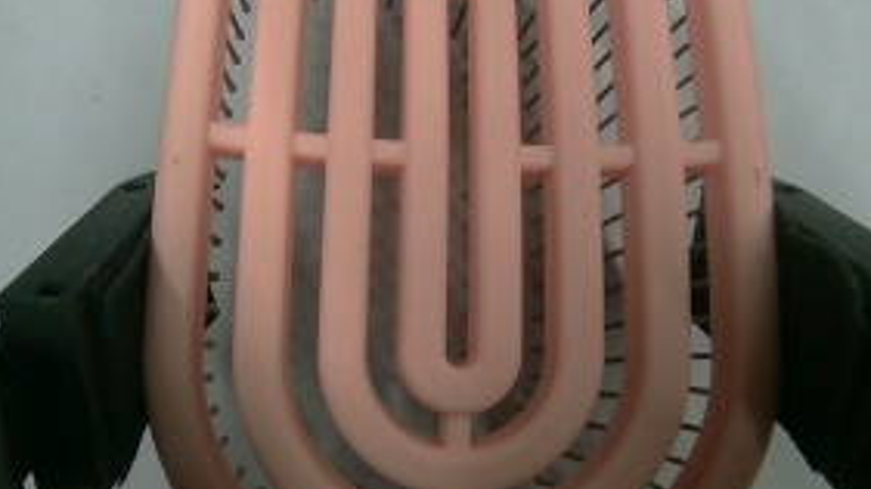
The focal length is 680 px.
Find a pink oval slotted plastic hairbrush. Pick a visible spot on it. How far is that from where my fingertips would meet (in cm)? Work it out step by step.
Where the fingertips would meet: pixel (445, 228), depth: about 11.2 cm
Pink oval slotted plastic hairbrush: pixel (537, 444), depth: about 7.9 cm
Ahead = object depth - fingertip depth = 7.9 - 11.2 = -3.3 cm
Right of the fingertips: about 0.8 cm
Down from the fingertips: about 2.3 cm
Straight-line distance = sqrt(ahead^2 + right^2 + down^2) = sqrt((-3.3)^2 + 0.8^2 + 2.3^2) = 4.1 cm
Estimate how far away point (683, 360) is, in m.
0.072
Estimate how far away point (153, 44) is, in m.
0.121
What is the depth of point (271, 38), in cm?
8.3
